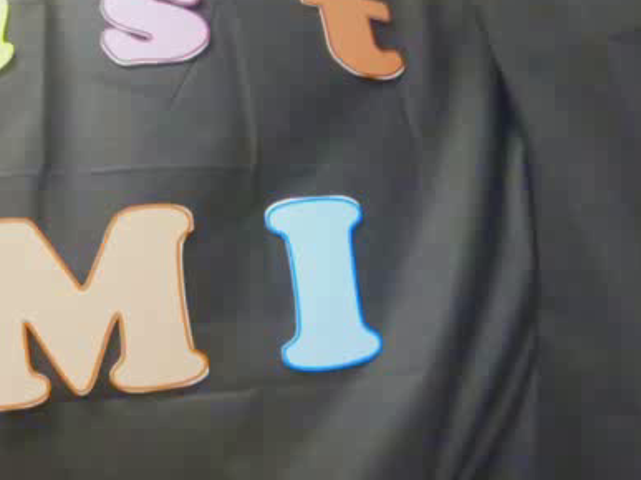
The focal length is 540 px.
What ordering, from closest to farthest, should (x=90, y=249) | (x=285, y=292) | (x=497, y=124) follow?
(x=90, y=249)
(x=285, y=292)
(x=497, y=124)

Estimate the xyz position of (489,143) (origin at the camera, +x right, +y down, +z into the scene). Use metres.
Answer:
(0.342, -0.224, 1.031)

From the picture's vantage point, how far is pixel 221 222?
875 mm

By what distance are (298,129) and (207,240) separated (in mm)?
295

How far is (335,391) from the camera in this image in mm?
874

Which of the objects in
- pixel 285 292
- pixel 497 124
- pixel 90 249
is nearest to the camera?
pixel 90 249

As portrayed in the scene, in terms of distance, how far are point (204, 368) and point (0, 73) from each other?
0.69 m

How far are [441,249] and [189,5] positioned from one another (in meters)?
0.71

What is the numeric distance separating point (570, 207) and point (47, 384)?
99.1cm

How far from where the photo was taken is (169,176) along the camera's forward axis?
86.1 centimetres

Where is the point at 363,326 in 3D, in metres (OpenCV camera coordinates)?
(0.076, 0.163, 0.911)

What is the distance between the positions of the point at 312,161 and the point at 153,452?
2.046 feet

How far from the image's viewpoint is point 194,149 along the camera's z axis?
0.89m

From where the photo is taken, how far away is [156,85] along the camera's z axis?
89.7cm

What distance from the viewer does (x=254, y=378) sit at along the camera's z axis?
2.728 ft

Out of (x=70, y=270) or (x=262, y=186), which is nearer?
(x=70, y=270)

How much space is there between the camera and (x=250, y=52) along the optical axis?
3.216 ft

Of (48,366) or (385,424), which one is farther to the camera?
(385,424)

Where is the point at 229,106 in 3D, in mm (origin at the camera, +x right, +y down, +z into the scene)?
(-146, -273, 934)

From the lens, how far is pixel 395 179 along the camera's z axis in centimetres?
101.1

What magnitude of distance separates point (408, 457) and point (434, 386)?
0.477ft

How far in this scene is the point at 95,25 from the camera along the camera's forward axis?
35.00 inches

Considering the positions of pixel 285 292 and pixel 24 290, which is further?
pixel 285 292
